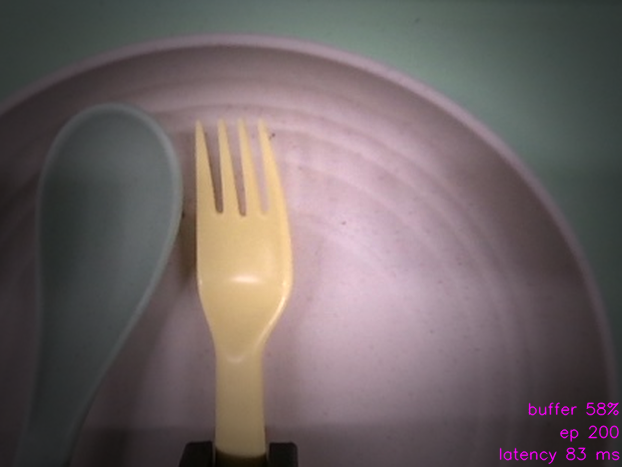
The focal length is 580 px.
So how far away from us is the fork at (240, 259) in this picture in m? 0.157 m
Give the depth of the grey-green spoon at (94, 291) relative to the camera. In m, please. 0.154 m
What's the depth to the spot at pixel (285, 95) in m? 0.162 m
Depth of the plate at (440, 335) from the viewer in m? 0.174 m
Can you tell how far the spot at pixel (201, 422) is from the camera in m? 0.169 m
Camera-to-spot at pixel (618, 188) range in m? 0.177 m
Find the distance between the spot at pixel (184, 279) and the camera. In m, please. 0.164 m
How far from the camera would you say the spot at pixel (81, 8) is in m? 0.164 m
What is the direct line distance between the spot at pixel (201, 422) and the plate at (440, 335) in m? 0.076 m
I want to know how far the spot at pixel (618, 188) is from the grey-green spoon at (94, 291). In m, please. 0.154 m
